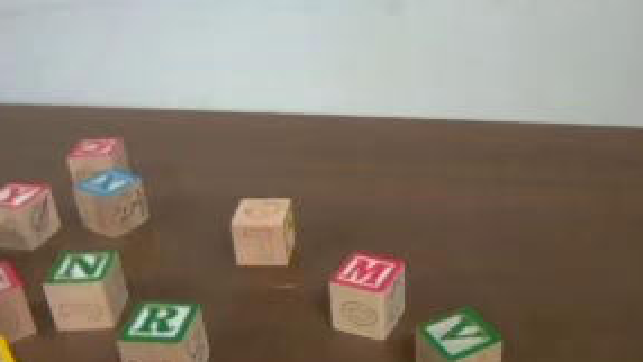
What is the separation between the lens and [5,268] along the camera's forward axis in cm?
40.5

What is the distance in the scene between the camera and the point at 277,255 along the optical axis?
0.441 metres

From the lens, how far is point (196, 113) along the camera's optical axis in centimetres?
66.7

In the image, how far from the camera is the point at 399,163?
1.822 feet

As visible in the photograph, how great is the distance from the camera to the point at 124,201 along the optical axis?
1.591ft

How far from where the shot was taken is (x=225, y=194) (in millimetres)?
530

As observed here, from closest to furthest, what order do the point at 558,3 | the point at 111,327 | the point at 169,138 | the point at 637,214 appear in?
the point at 111,327 → the point at 637,214 → the point at 558,3 → the point at 169,138

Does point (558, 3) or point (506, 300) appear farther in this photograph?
point (558, 3)

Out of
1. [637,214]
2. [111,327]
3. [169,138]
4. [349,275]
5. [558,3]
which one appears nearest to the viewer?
[349,275]

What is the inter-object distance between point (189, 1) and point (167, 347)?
35.9 cm

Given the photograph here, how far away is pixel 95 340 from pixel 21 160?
25.4 cm

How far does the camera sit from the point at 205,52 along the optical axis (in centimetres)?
64.3

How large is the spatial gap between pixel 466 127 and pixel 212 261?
0.256m

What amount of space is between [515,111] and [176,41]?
0.292 metres

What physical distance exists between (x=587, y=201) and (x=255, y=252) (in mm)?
226

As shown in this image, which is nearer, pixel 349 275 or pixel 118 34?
pixel 349 275

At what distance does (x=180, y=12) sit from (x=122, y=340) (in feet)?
1.160

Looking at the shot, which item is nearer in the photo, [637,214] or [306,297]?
[306,297]

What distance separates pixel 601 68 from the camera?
56.6cm

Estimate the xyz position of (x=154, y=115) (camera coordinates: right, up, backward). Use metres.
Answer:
(-0.142, 0.056, -0.667)

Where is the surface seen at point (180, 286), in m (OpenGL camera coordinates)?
(-0.078, -0.061, -0.433)

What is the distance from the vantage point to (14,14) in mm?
669

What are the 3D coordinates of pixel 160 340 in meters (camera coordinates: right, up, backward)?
(-0.072, -0.073, -0.347)
